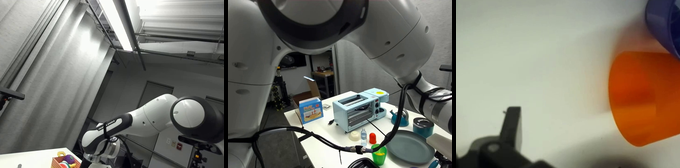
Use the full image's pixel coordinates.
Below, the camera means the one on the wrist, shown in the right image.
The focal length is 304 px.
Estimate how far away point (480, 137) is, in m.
0.293
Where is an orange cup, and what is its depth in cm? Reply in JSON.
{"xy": [658, 93], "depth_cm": 22.0}
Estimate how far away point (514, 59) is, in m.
0.280
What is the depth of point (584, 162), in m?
0.311
